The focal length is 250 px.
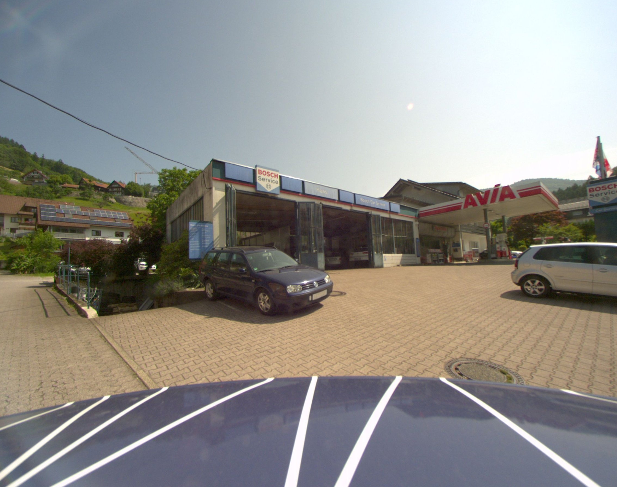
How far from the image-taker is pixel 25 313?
7335mm

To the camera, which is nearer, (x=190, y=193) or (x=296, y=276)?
(x=296, y=276)

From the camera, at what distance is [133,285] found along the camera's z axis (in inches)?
646

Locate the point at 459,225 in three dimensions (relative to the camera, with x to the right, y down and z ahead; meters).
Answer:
(15.82, -1.87, 25.64)

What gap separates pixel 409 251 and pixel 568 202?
7451 cm

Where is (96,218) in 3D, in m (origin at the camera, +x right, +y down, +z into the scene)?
(-46.59, -5.34, 56.25)

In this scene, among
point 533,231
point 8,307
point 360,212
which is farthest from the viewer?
point 533,231

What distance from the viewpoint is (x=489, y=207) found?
1771 centimetres

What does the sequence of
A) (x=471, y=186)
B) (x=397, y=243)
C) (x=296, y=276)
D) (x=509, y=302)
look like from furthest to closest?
(x=471, y=186) → (x=397, y=243) → (x=509, y=302) → (x=296, y=276)

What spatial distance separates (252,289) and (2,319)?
22.4 feet

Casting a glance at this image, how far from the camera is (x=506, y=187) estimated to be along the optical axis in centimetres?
1615

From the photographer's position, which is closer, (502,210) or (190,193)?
(190,193)

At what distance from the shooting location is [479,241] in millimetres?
32417

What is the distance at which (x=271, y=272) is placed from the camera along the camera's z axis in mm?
6247

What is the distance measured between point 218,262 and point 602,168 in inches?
818

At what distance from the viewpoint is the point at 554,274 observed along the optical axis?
6077 millimetres

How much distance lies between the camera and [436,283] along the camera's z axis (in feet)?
32.0

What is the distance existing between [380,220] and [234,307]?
1357cm

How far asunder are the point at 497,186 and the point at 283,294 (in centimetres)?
1821

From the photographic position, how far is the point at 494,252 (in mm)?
18499

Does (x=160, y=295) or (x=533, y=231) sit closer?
(x=160, y=295)

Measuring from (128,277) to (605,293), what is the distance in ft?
70.5

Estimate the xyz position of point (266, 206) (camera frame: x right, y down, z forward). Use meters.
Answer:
(-2.52, -2.23, 15.27)
